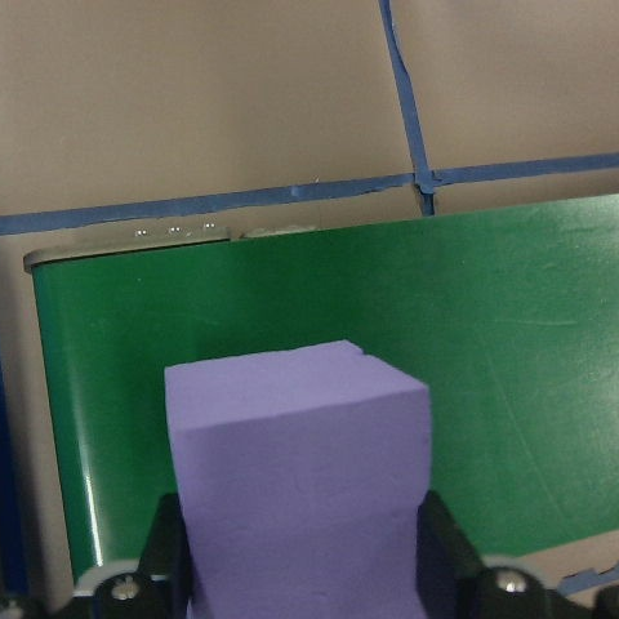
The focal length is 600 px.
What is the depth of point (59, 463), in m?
0.222
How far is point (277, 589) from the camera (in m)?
0.143
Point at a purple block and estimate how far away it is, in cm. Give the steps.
Pixel: (301, 445)
Edges: (178, 480), (428, 480)
Apparent size = 428 - 178 = 250 px
True size ≈ 5.8 cm
Distance from the camera = focal length · true size / apparent size = 600 · 5.8 / 250 = 13.9 cm
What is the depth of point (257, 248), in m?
0.242
